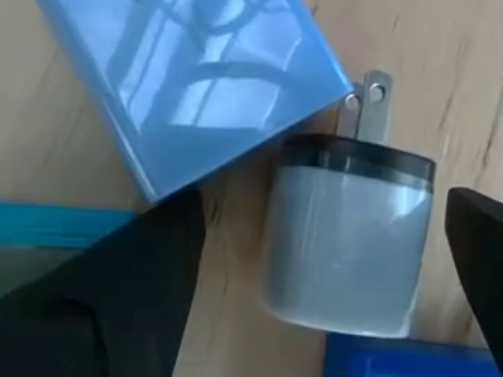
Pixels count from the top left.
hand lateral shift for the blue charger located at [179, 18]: 3.1 centimetres to the left
